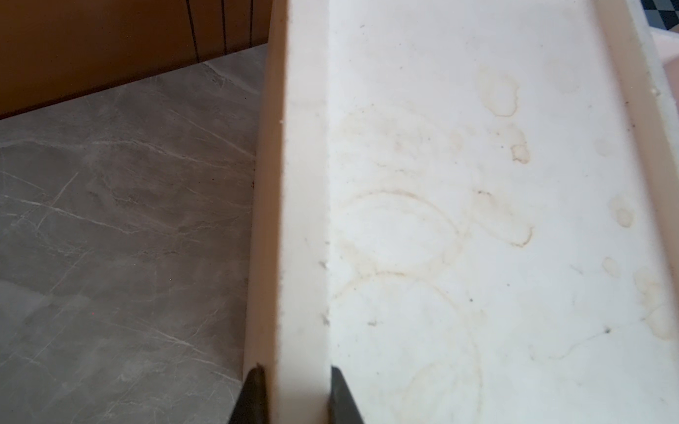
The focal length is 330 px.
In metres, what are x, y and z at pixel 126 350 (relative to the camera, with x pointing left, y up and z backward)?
(0.207, -0.126, -0.302)

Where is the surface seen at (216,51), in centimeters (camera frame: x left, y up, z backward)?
(16.2, 19.7, -40.8)

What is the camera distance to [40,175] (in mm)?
311

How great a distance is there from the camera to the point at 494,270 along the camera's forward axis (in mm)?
135

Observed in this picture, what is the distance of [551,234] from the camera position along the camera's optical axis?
0.147 metres

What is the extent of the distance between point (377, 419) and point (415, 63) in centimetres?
13.1

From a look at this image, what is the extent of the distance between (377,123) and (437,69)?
4.1 cm

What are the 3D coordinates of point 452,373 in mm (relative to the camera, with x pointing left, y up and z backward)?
(-38, -52, -121)

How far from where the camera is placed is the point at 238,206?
360 millimetres

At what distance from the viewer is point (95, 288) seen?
0.305m

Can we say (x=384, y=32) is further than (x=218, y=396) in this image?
No

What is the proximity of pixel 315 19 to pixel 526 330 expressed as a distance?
0.128m

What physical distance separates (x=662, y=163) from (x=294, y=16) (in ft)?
0.601

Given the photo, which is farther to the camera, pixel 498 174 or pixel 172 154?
pixel 172 154

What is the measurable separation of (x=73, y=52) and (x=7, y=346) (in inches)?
10.88

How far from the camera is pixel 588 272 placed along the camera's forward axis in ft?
0.486

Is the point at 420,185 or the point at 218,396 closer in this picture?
the point at 420,185

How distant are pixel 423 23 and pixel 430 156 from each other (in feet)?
0.202

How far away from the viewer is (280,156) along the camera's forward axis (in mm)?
90

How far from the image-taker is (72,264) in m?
0.304

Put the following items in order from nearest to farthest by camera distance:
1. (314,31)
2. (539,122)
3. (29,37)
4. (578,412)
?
(314,31), (578,412), (539,122), (29,37)

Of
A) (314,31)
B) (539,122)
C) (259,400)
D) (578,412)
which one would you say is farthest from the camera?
(539,122)

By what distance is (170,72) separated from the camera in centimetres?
37.3
